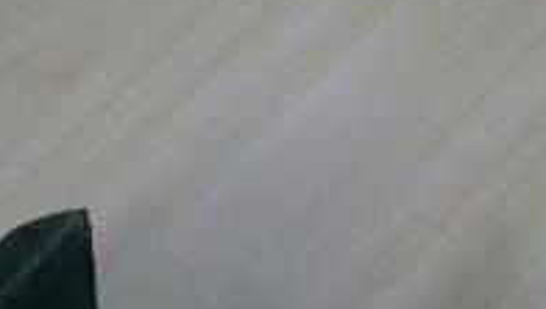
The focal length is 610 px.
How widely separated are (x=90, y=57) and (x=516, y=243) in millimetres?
122

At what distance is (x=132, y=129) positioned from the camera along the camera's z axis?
0.158m

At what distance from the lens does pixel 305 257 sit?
137 mm

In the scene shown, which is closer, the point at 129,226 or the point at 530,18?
the point at 129,226

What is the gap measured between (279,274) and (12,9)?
0.377ft

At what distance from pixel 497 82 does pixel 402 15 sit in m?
0.033

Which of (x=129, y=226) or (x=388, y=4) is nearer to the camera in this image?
(x=129, y=226)

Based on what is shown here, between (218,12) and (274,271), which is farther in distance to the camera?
(218,12)

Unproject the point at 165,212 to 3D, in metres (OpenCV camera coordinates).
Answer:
(-0.026, 0.014, 0.145)

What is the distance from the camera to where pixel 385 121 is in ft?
0.515

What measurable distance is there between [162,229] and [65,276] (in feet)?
0.192

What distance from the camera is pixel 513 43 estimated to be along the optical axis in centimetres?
17.0

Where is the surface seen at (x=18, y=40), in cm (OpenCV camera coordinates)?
(-7.3, -3.2, 17.6)

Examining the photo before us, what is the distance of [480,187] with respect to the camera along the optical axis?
146 millimetres

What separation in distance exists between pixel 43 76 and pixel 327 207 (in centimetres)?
8.7

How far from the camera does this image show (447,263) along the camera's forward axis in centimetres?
13.6

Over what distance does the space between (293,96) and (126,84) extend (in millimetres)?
45

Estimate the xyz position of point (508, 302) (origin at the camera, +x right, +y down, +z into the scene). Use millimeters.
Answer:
(52, 32, 130)

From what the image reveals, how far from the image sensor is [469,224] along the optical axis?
14.1cm

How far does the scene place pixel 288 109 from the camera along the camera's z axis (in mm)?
160

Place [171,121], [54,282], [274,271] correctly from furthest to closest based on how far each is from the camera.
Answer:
[171,121] > [274,271] > [54,282]

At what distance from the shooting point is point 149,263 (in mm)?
138

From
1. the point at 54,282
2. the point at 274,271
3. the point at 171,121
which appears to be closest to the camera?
the point at 54,282
